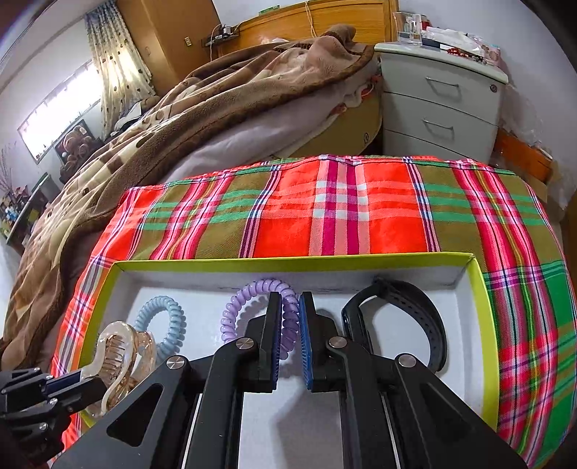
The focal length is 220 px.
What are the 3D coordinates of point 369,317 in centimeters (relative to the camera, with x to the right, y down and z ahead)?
(4.7, 4.8, 11.8)

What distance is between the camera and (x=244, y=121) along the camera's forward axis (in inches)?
15.86

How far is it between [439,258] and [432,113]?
0.645 m

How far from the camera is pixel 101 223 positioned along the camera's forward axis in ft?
1.037

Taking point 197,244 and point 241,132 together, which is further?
point 241,132

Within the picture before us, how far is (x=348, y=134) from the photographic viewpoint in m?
0.597

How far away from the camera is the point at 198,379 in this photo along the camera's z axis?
61 millimetres

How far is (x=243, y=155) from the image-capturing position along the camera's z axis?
417 millimetres

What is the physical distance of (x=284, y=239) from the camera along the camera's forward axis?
0.160m

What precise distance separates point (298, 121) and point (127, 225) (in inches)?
15.47

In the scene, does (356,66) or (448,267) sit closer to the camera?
(448,267)

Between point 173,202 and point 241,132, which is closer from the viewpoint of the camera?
point 173,202

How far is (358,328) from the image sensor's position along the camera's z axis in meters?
0.100

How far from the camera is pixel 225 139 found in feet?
1.294

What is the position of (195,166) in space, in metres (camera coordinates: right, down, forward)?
(-0.172, -0.128, 0.382)

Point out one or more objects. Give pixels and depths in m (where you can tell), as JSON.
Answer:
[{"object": "curtained window", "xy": [60, 111]}, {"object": "grey bedside cabinet", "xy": [439, 97], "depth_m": 0.440}, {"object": "bed", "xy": [253, 108], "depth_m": 0.398}]

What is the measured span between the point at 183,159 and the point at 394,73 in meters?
0.622

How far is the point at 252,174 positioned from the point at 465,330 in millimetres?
228
